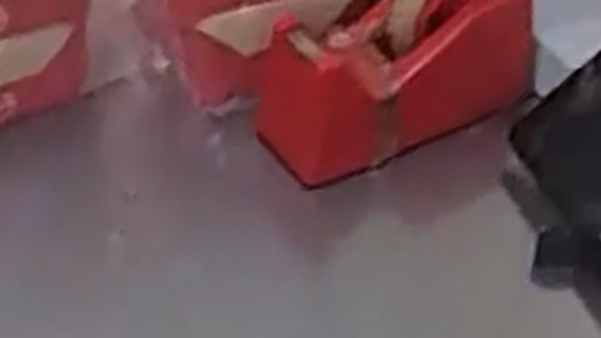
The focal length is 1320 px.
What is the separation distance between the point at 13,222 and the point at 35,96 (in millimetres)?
73

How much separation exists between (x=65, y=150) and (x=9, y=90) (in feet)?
0.172

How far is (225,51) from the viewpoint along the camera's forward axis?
0.758 m

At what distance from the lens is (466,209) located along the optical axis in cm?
78.4

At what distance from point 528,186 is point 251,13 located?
0.180m

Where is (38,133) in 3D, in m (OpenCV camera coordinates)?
(-0.153, -0.020, 0.772)

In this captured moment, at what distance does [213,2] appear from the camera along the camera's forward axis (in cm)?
73.9

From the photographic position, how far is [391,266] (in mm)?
795

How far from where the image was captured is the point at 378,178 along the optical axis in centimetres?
77.4

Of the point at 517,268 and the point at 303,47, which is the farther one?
the point at 517,268

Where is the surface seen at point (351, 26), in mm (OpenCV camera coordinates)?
(28, -79, 734)

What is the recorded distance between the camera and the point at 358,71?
698mm

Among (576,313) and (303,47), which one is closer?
(303,47)

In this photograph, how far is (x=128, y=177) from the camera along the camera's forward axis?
0.756 meters

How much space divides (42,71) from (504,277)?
0.299 meters

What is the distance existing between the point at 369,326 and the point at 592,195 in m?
0.176

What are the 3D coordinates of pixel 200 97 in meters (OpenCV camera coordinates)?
(-0.059, -0.042, 0.787)

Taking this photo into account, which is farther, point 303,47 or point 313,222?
point 313,222

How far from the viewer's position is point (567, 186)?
0.702 metres

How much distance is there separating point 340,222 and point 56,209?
0.167m

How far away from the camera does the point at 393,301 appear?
2.622 ft
